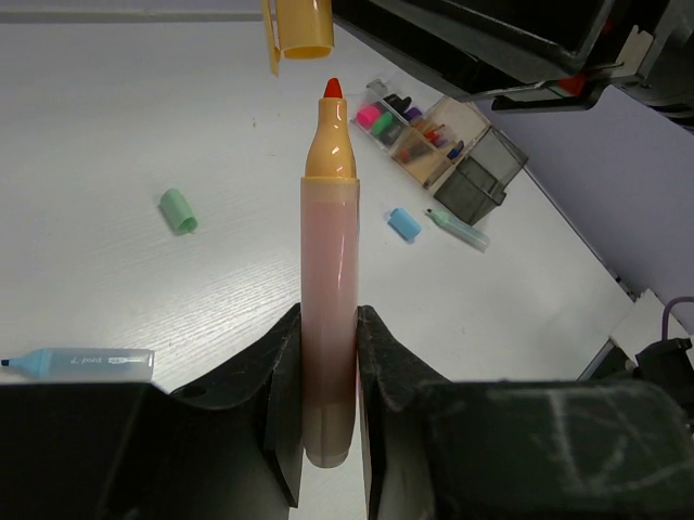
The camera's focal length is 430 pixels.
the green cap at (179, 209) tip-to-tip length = 4.5 centimeters.
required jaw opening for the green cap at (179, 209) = 2.8 centimeters.
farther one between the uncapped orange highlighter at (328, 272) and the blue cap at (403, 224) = The blue cap.
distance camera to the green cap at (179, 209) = 41.4 centimeters.
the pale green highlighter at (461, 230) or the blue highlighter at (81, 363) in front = The blue highlighter.
